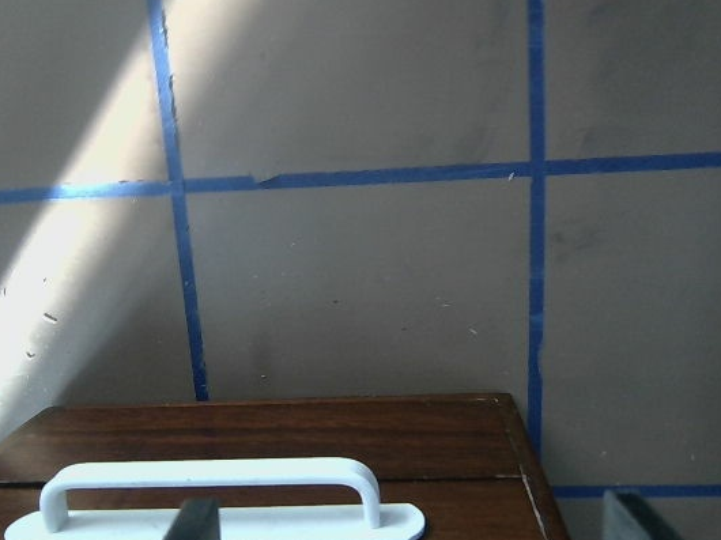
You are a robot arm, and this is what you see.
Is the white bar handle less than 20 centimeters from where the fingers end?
yes

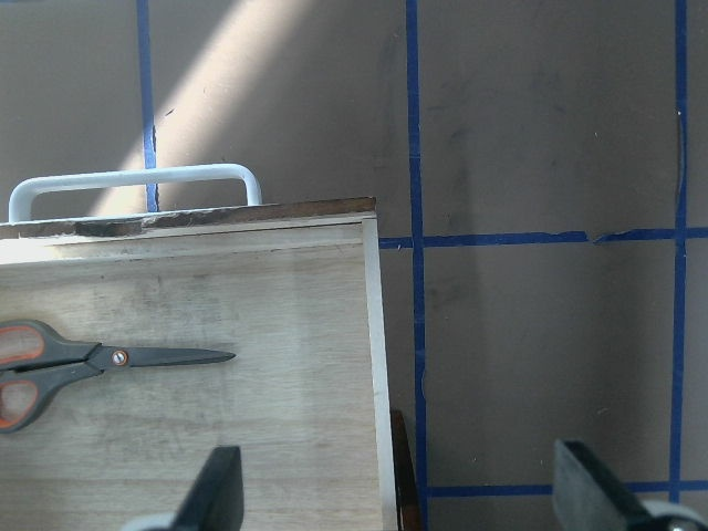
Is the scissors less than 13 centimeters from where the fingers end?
no

